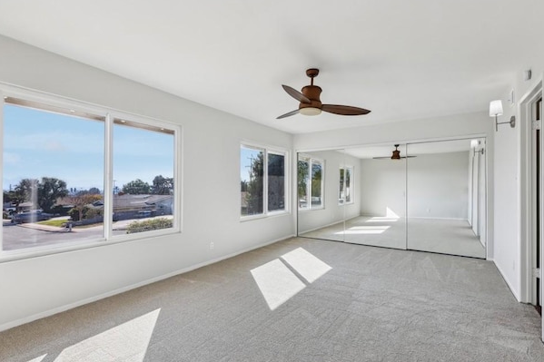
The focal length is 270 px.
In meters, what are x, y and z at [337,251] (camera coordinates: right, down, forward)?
(1.29, 1.40, 5.33)

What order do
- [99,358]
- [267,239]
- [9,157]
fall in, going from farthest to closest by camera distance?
[267,239], [9,157], [99,358]

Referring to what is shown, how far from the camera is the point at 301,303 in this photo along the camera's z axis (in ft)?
9.92

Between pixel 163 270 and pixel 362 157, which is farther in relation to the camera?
pixel 362 157

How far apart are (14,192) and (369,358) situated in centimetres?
353

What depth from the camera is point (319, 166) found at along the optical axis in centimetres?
683

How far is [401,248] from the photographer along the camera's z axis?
18.0 ft

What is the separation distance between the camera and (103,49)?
2788mm

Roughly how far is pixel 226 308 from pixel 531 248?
3.37m

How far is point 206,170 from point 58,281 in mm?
2385

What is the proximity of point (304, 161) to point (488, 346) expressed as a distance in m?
5.20

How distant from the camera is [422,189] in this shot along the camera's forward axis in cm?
556

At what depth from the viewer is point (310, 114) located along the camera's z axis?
3344mm

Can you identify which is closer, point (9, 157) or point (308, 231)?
point (9, 157)

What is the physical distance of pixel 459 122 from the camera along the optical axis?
4.99 m

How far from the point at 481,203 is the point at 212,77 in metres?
5.37

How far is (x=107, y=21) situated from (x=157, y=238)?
261 cm

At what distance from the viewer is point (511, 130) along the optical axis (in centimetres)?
334

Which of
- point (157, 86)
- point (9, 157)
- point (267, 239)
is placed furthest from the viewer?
point (267, 239)

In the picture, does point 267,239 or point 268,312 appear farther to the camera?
point 267,239

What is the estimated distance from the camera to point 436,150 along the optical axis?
17.6 ft

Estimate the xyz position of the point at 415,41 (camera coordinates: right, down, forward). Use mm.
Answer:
(1345, -1307, 2539)

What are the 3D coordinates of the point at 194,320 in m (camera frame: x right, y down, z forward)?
(-0.75, 1.37, 2.67)
